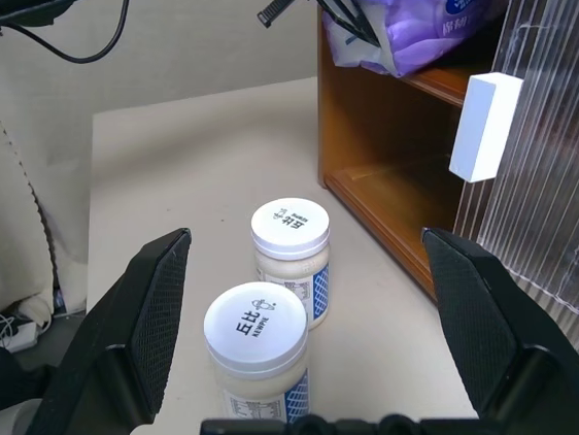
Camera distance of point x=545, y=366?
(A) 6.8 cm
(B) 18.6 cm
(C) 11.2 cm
A
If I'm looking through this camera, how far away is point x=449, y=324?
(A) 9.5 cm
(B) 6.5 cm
A
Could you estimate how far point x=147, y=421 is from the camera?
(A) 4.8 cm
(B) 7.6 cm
B
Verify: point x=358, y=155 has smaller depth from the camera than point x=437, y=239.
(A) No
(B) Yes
A
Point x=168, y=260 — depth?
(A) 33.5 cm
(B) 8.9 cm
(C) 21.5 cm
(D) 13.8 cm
B
